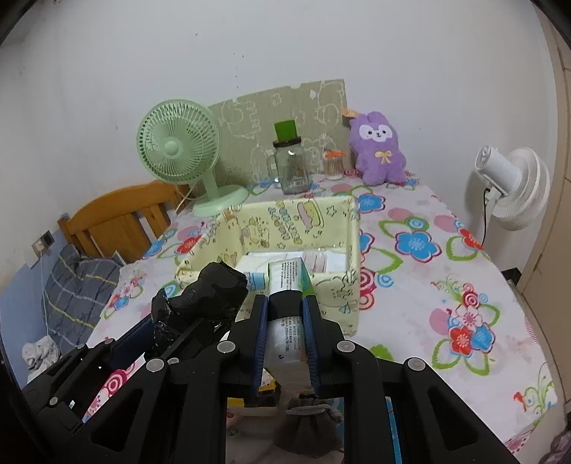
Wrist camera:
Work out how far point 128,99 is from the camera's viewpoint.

56.8 cm

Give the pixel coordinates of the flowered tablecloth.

455,287

